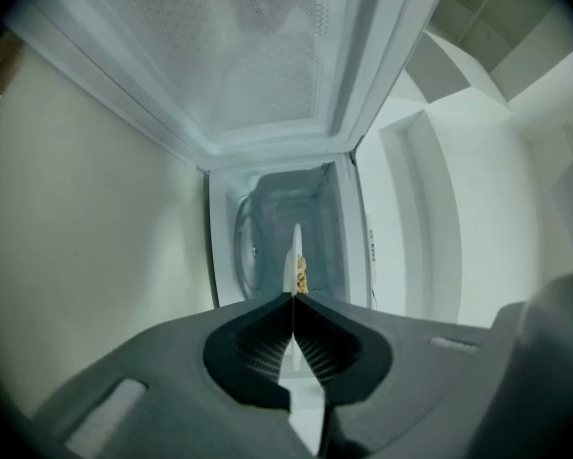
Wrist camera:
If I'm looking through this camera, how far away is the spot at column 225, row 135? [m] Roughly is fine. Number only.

0.16

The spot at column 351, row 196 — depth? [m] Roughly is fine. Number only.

0.22

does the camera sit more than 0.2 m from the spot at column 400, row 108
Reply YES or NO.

YES.

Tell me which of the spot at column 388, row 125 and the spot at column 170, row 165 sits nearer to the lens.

spot at column 170, row 165

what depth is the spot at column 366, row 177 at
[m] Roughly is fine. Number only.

0.55

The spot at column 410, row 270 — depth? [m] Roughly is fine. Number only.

0.52

